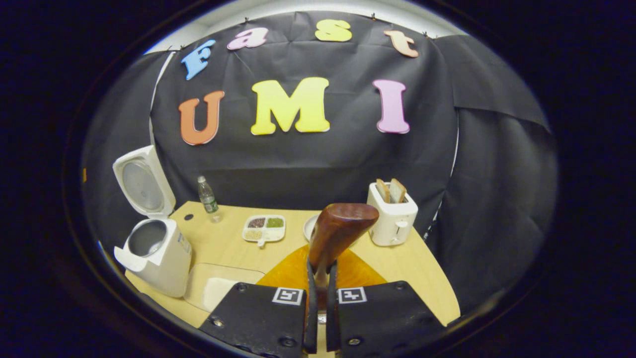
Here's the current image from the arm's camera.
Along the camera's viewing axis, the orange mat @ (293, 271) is 0.093 m out.
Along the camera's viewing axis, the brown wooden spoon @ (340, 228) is 0.078 m out.
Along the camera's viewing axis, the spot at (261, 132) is 0.670 m out.
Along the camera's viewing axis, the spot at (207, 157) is 0.672 m out.
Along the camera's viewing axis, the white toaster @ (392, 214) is 0.404 m out.
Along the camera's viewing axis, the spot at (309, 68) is 0.578 m out.
